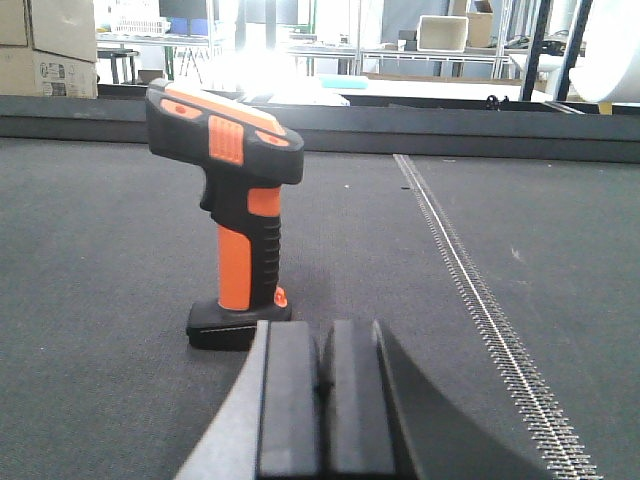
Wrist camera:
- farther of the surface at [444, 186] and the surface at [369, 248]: the surface at [444, 186]
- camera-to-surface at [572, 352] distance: 37.5 cm
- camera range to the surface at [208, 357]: 35.3 cm
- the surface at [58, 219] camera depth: 58.0 cm
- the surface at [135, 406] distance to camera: 30.6 cm
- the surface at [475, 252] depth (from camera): 53.8 cm
